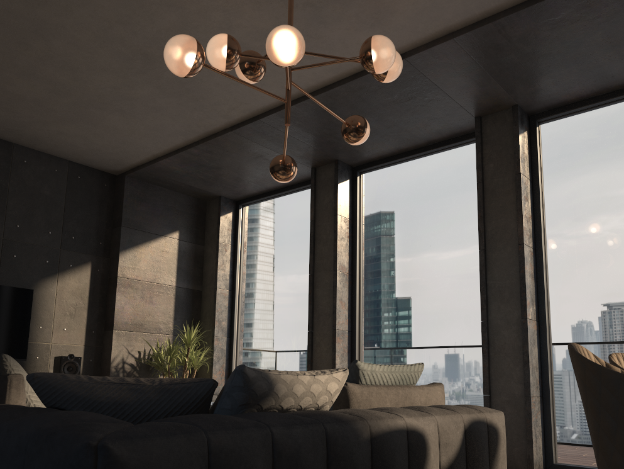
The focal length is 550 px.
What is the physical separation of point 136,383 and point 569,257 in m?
3.93

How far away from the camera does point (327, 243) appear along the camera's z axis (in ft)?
19.3

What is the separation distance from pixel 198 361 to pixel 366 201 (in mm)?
2661

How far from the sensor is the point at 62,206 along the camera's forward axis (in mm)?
6131

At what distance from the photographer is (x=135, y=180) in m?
6.67

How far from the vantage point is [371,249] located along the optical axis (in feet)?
19.1

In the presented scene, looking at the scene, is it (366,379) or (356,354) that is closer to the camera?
(366,379)

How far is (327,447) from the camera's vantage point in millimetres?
1485

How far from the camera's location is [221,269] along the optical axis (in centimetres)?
701

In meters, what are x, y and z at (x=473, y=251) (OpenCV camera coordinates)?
(1.47, 0.16, 5.06)

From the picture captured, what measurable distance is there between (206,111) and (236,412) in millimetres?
3969

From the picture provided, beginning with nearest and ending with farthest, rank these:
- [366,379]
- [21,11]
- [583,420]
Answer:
[366,379], [21,11], [583,420]

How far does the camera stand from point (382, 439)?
65.7 inches

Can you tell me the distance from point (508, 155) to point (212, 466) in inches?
165

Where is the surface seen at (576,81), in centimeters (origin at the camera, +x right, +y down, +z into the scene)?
(205, -117, 443)

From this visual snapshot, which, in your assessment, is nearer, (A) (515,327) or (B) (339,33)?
(B) (339,33)

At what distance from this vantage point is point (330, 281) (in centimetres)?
575

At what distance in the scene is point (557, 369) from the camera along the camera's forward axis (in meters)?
4.36

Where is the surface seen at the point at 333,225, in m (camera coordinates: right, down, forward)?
(0.22, -0.10, 5.89)

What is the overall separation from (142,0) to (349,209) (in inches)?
119

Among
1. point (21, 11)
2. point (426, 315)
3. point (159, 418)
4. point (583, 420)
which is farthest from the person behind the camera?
point (426, 315)

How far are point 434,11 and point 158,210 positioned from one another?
424cm

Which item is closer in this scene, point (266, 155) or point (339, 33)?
point (339, 33)
